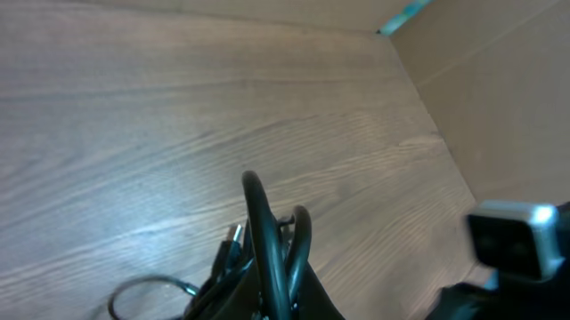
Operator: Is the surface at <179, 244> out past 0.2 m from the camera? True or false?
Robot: true
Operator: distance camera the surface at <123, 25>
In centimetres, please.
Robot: It's about 48.1 cm away.
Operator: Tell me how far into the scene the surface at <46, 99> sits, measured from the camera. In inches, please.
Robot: Somewhere near 15.0 in.
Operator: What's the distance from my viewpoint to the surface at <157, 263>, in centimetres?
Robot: 37.9 cm, roughly.
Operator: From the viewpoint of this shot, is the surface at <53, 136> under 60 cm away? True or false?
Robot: true
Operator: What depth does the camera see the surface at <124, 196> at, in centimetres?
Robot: Approximately 38.8 cm.
